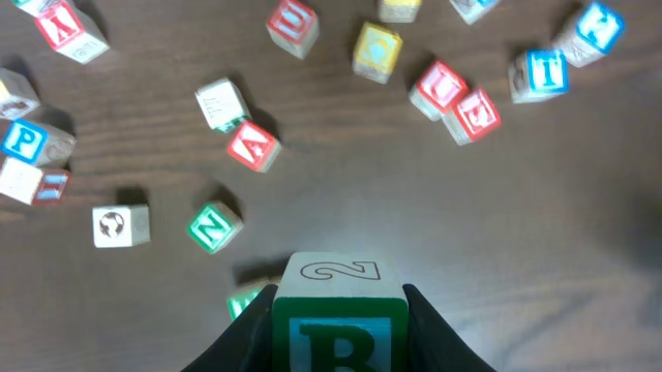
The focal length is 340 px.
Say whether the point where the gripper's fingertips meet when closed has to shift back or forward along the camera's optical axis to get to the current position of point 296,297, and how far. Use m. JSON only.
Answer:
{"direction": "back", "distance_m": 0.022}

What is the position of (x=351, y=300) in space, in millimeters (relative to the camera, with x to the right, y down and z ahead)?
(4, 25, 73)

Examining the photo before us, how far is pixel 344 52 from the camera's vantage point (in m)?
0.295

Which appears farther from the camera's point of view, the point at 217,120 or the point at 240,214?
the point at 240,214

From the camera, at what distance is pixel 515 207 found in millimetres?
295

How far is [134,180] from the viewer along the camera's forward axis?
0.296 m

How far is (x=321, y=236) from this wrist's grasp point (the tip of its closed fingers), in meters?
0.201

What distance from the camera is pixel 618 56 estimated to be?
294 mm

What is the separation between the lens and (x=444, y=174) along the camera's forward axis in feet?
0.967

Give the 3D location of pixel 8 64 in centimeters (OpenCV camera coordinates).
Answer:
(-28.9, -10.8, 29.7)

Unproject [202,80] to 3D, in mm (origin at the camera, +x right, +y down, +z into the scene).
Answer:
(-116, -94, 295)

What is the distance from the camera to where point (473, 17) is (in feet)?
0.938

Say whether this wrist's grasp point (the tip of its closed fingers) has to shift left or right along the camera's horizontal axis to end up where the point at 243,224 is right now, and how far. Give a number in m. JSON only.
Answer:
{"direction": "left", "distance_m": 0.078}

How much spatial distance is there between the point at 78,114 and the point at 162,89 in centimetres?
8.0

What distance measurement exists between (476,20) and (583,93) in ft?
0.378

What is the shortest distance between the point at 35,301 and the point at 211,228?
0.609 feet

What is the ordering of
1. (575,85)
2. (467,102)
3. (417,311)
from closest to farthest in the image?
1. (417,311)
2. (467,102)
3. (575,85)

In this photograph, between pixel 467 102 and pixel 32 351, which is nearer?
pixel 467 102

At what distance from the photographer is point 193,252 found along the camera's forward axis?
0.972 feet

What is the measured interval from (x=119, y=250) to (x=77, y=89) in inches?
5.86

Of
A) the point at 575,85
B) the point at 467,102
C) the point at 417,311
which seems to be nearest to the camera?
the point at 417,311

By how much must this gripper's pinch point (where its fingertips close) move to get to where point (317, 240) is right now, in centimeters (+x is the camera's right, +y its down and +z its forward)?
(-1.4, 1.4, 20.0)

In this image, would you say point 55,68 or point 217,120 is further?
point 55,68

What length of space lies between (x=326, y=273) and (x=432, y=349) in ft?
0.107

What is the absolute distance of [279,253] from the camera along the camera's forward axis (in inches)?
11.65

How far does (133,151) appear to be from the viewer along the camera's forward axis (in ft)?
0.972

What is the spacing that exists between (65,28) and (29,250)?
0.640 feet
